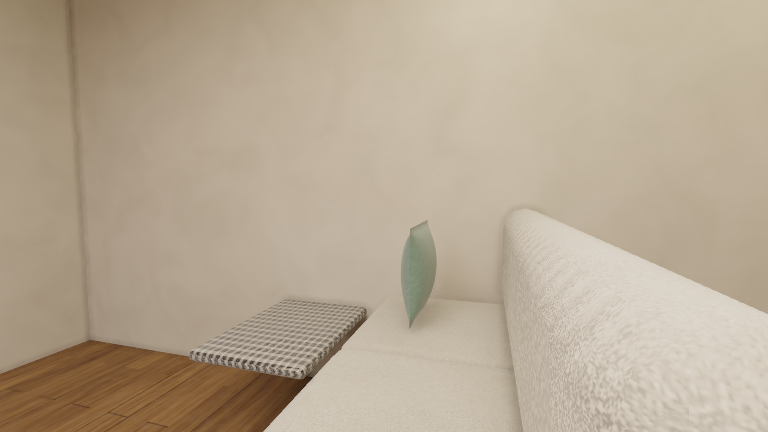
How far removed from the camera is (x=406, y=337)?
4.304 feet

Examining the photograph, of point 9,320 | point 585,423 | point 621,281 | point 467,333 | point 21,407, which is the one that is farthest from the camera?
point 9,320

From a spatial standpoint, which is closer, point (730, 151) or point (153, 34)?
point (730, 151)

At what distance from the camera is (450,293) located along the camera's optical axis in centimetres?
186.0

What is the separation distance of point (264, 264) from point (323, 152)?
2.596ft

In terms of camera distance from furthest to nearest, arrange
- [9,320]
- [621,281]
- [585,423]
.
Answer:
[9,320] → [621,281] → [585,423]

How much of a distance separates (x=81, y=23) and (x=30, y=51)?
14.83 inches

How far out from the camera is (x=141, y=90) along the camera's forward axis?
7.701 feet

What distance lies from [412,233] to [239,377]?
158.0 centimetres

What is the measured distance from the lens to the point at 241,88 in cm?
212.9

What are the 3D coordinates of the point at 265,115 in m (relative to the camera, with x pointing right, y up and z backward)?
(-0.709, 0.601, -2.096)

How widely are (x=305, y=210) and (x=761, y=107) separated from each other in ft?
7.06

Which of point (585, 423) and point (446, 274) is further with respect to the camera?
point (446, 274)

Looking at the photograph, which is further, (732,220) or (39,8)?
(39,8)

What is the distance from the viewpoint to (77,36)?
247.4 centimetres

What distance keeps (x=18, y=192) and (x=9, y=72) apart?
2.444 ft

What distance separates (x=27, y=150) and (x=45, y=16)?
917 millimetres

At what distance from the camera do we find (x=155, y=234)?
240.4cm

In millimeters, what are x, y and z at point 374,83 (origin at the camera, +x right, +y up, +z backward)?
(-51, 716, -1893)

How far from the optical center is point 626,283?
0.38 metres

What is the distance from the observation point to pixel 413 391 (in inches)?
37.85

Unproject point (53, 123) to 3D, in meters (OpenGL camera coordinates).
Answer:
(-2.269, 0.635, -2.405)

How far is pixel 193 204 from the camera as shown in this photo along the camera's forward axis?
229.4cm
